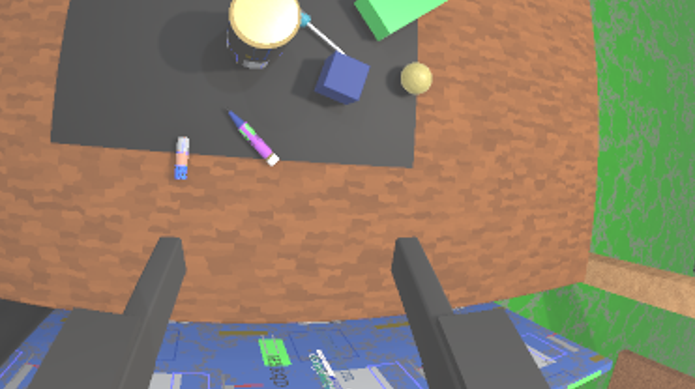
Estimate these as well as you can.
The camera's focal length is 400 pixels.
fingertip-nearest of the can, the battery ... can
left/right shift for the ball (centimetres; use signs: + is right) ... +16
distance, fingertips to the marker (centimetres) ... 36
gripper advance to level with the ball (centimetres) ... 39
